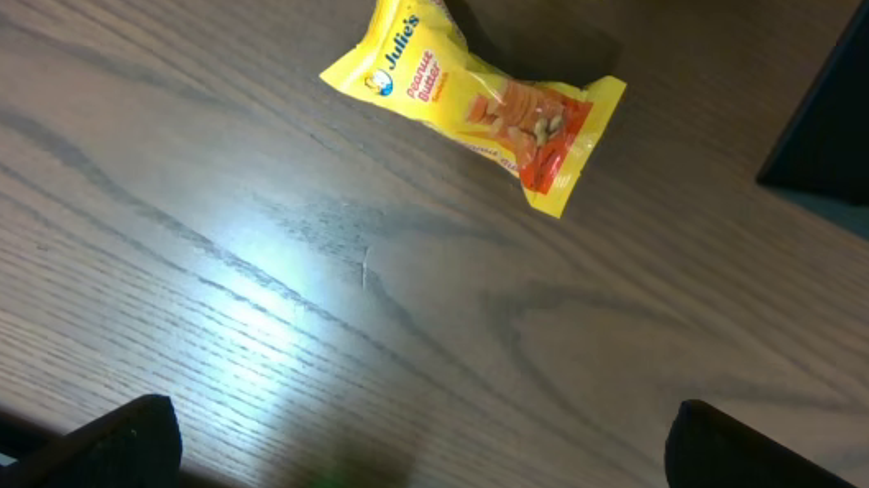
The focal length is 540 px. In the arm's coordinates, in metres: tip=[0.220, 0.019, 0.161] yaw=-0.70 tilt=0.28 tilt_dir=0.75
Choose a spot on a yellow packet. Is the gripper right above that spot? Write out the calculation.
Yellow packet: pixel (409, 71)
Going straight down, the gripper lands at: (405, 243)
Gap right in the picture ≈ 0.002 m
Gap up in the picture ≈ 0.079 m
Picture right, in the arm's axes = (cos(yaw), sin(yaw)) = (cos(-0.70), sin(-0.70)) = (0.765, -0.644)
Picture up, in the arm's axes = (-sin(yaw), cos(yaw)) = (0.644, 0.765)
Move = gap right × picture right + gap up × picture up = 0.002 × (0.765, -0.644) + 0.079 × (0.644, 0.765) = (0.052, 0.059) m
Goal = tip + move = (0.220, 0.019) + (0.052, 0.059) = (0.272, 0.078) m
Distance to move = √(0.052² + 0.059²) = 0.079 m
Lined up (within 0.02 m)? 0.079 ≥ 0.02, so no
